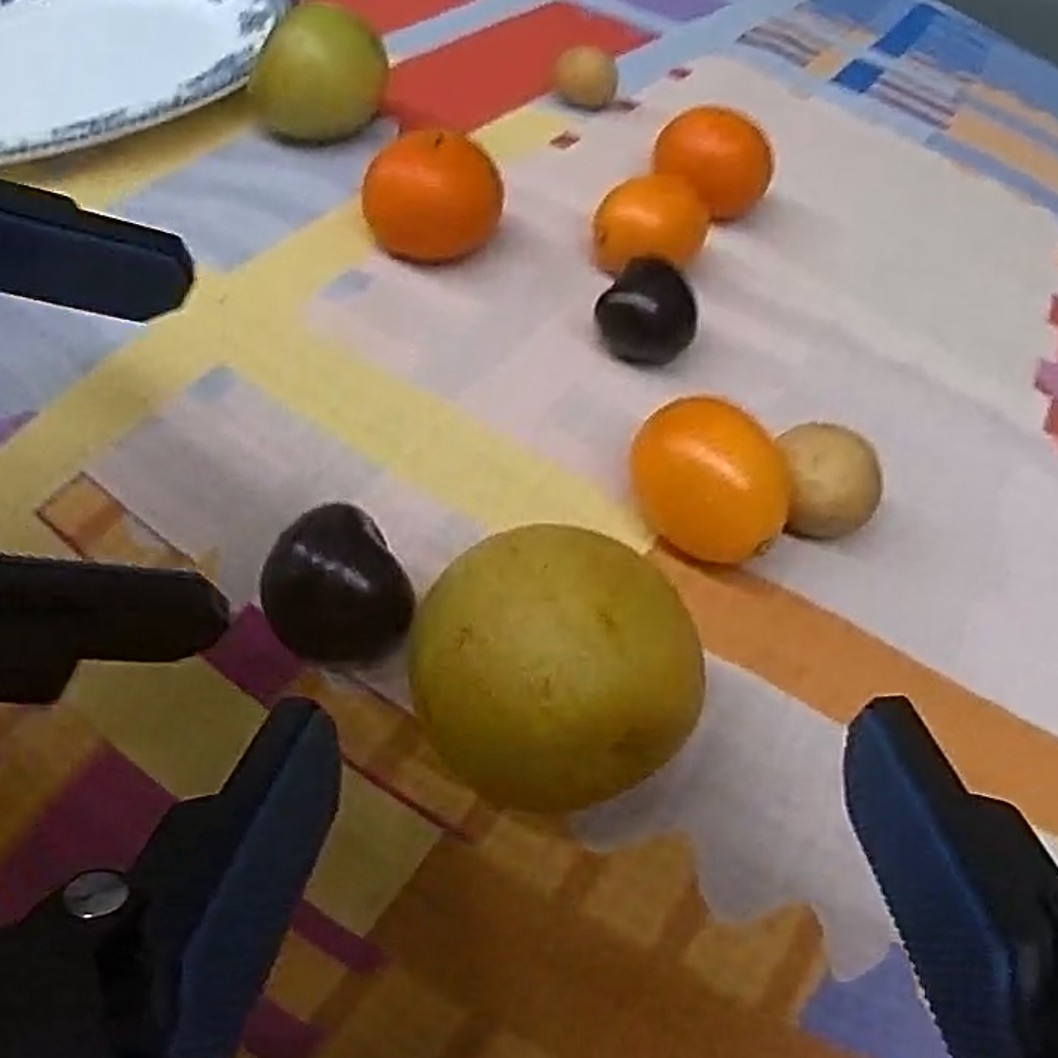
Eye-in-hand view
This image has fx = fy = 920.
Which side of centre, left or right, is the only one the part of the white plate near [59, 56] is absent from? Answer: right
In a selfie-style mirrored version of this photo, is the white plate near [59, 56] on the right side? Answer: yes
